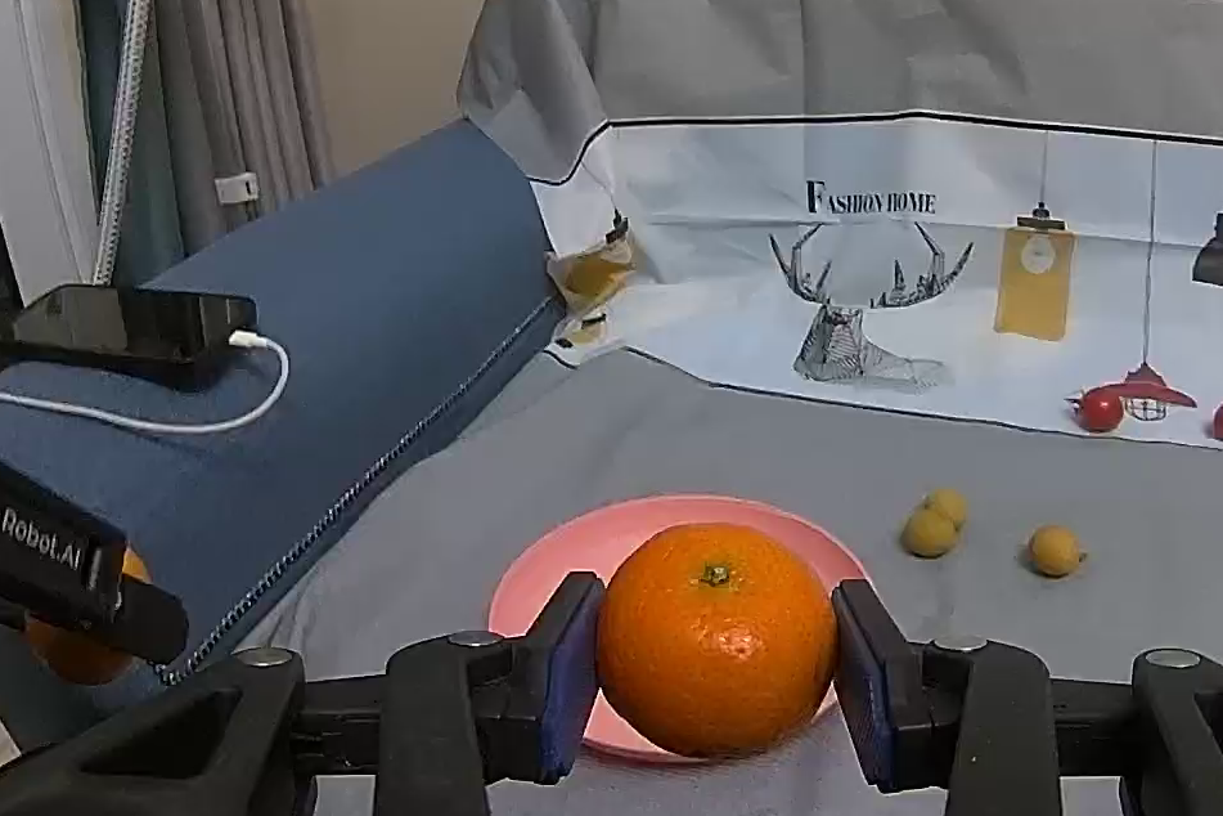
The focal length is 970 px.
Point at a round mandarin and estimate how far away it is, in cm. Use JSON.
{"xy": [718, 641], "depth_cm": 12.0}
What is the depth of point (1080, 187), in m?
0.77
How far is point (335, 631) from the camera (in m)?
0.48
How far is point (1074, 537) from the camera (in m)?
0.52
